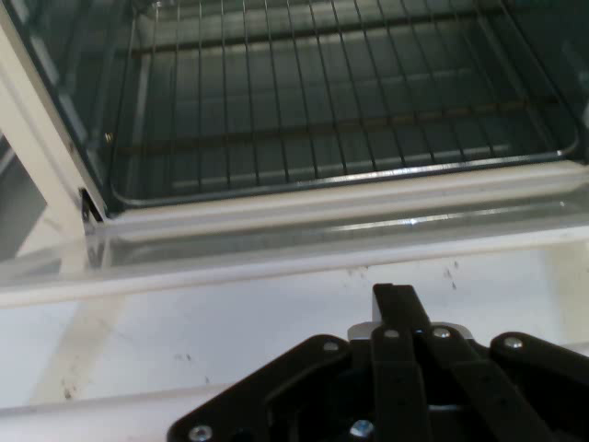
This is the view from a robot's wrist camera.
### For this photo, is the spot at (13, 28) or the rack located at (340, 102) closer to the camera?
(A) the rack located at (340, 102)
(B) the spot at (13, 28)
(B)

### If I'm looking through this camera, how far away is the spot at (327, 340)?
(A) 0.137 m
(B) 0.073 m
(A)

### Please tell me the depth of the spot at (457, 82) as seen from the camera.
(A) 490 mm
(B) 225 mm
(A)

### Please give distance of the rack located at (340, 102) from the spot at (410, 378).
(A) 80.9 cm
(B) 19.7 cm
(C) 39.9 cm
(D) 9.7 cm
(C)

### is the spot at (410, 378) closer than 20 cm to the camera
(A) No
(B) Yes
(B)

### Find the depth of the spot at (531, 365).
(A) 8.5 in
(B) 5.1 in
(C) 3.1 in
(B)

